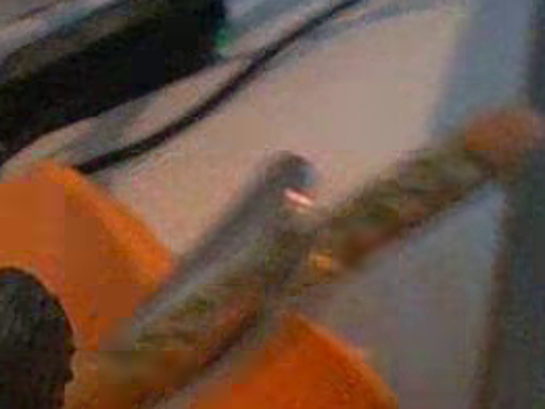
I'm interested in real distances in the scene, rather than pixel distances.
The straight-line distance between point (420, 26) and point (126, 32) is 14.1 cm.
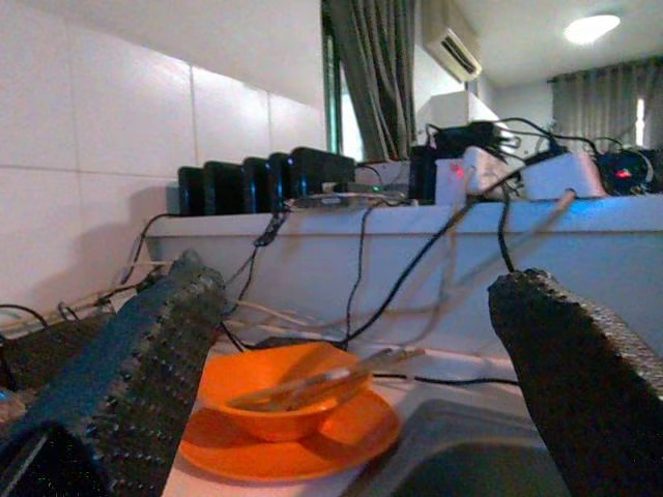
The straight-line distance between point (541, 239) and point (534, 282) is 42.6 cm.
